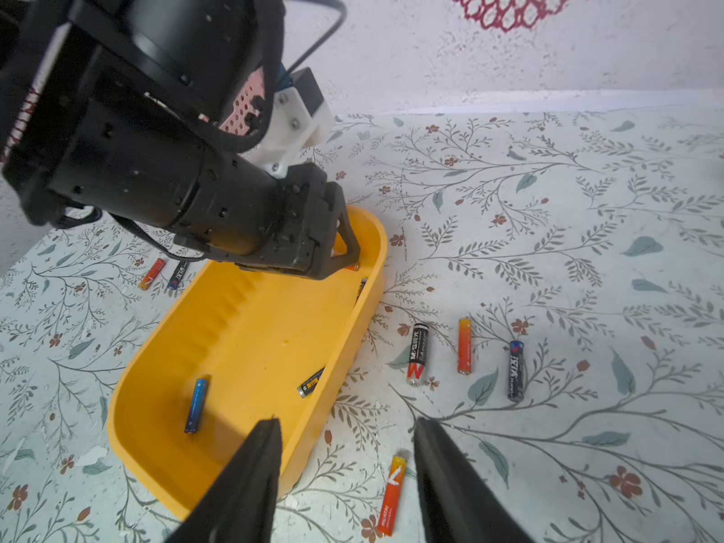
How far into the scene is the spot at pixel (656,497), counting from the camera?
(a) 20 cm
(b) 9 cm
(a) 20 cm
I wonder if the spot at pixel (567,54) is further away from the camera than the spot at pixel (244,417).
(a) No
(b) Yes
(b) Yes
Depth reading at the spot at pixel (113,483)?
(a) 87 cm
(b) 26 cm
(c) 158 cm
(d) 47 cm
(b) 26 cm
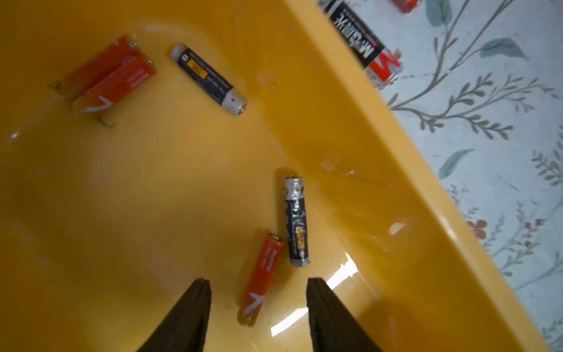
How far into the scene is the spot at pixel (244,343), counting from the camera?
(a) 7 cm
(b) 11 cm
(b) 11 cm
Depth reading at the spot at pixel (177,243)?
(a) 10 cm
(b) 6 cm
(c) 4 cm
(d) 15 cm
(a) 10 cm
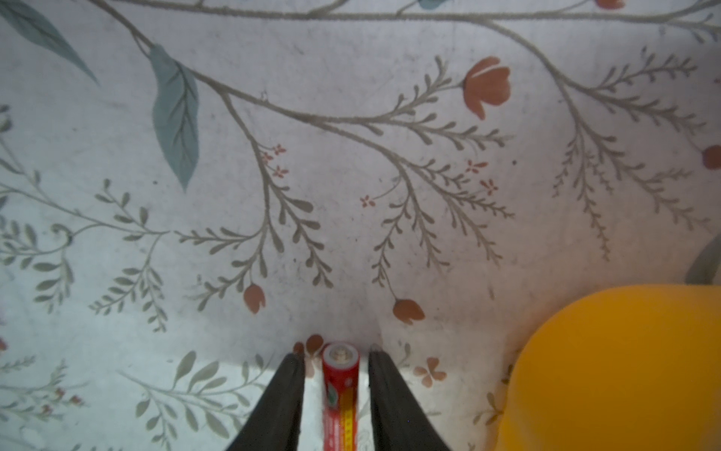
How far into the scene is the spot at pixel (546,116), counting from the camera?
(a) 8 cm
(b) 14 cm
(c) 26 cm
(a) 8 cm
Depth reading at the spot at pixel (486,150)?
(a) 8 cm
(b) 3 cm
(c) 5 cm
(a) 8 cm
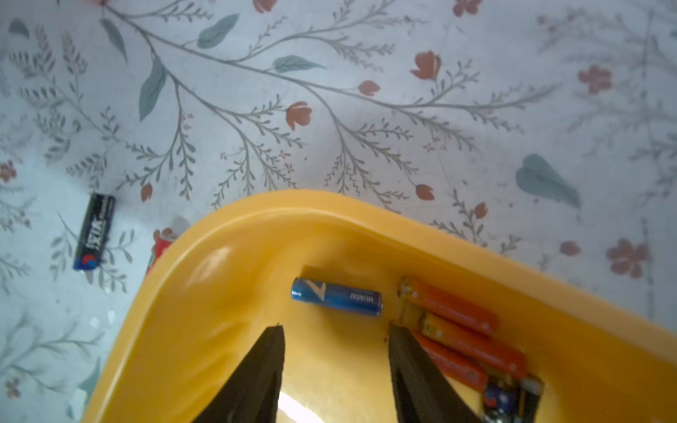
How far into the scene is the spot at pixel (369,342), counting from the camera?
(a) 20 cm
(b) 12 cm
(b) 12 cm
Depth reading at the spot at pixel (381,400)?
(a) 4 cm
(b) 11 cm
(c) 7 cm
(d) 19 cm
(b) 11 cm
